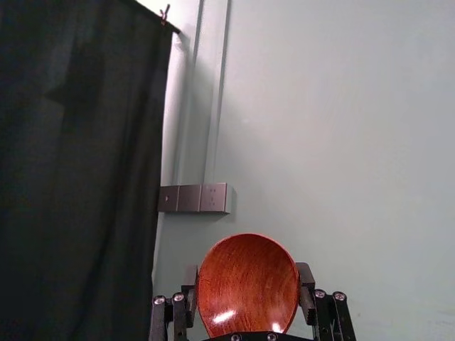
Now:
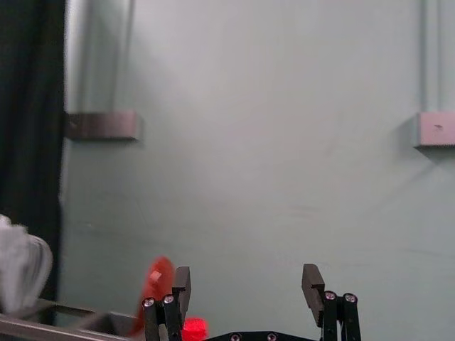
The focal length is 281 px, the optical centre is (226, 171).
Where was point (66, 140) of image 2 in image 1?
[160, 213]
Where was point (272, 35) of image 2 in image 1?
[382, 90]
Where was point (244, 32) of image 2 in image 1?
[346, 90]
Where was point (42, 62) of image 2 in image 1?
[142, 141]
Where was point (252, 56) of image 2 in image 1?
[357, 116]
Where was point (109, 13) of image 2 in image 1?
[202, 88]
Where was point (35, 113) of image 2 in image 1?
[134, 188]
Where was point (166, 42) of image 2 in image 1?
[257, 110]
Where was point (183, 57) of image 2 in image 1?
[276, 124]
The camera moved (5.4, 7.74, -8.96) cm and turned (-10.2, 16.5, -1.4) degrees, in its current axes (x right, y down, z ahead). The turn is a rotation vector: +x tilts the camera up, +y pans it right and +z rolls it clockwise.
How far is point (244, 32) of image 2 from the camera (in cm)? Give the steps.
Same point in image 1: (346, 90)
Lens distortion: small
With the camera's turn undone = (346, 90) rotated by (10.2, -16.5, 1.4) degrees = (266, 43)
Parallax in x = 266 - 244 = 22 px
Pixels from centre = 266 - 226 = 40 px
Depth = (focal length * move right - pixels from centre * move ahead) / parallax = (281 * 5.4 - 40 * (-8.96)) / 22 = (1517.4 - (-358.4)) / 22 = 1875.8 / 22 = 85.3 cm
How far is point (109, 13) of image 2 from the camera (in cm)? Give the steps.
Same point in image 1: (202, 88)
Lens distortion: small
With the camera's turn undone = (202, 88) rotated by (10.2, -16.5, 1.4) degrees = (114, 19)
Parallax in y = 19 - 13 = 6 px, too small to triangulate
Depth by eye: about 97.1 cm
